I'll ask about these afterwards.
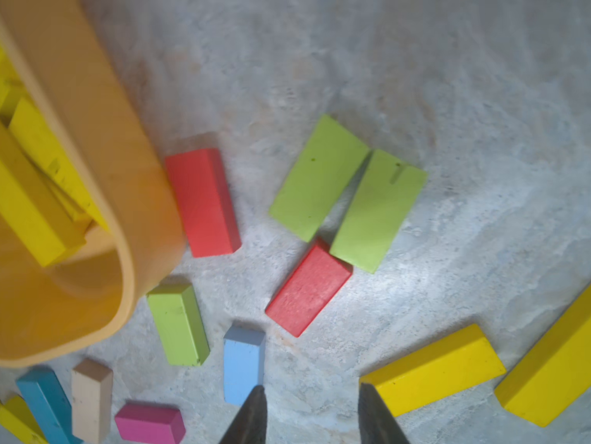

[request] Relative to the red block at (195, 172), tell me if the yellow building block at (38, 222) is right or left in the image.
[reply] Left
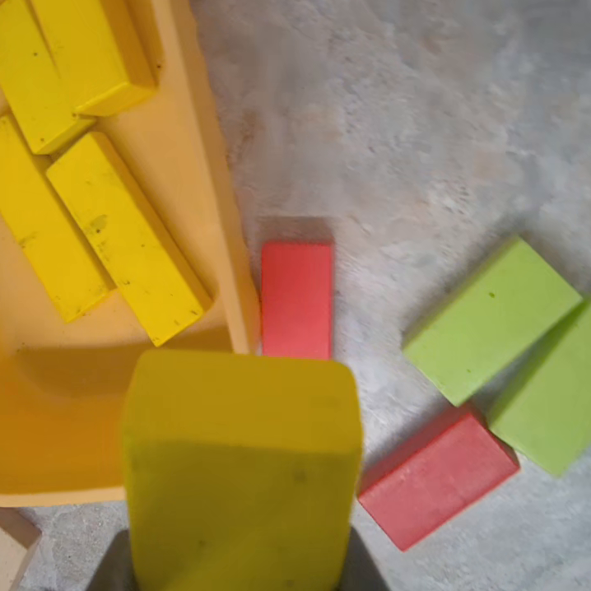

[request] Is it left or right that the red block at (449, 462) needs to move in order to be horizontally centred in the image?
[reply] Left
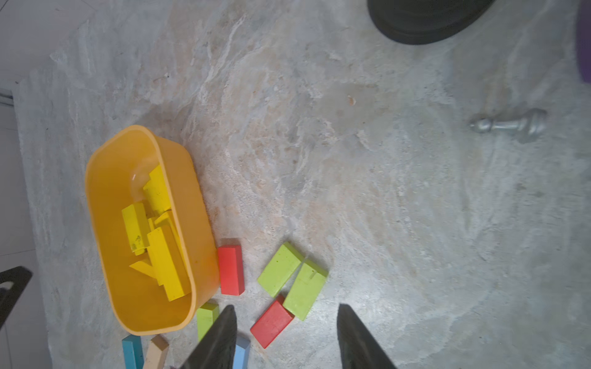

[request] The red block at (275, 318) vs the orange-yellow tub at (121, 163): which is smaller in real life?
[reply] The red block
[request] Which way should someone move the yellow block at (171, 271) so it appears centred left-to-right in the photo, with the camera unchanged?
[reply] Right
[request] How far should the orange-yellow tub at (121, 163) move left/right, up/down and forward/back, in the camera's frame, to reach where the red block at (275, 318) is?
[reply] 9.7 inches right, 7.4 inches down, 2.7 inches back
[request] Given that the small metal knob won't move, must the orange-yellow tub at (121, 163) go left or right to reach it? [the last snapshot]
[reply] Right
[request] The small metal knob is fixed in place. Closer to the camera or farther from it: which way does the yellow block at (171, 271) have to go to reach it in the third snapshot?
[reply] Closer
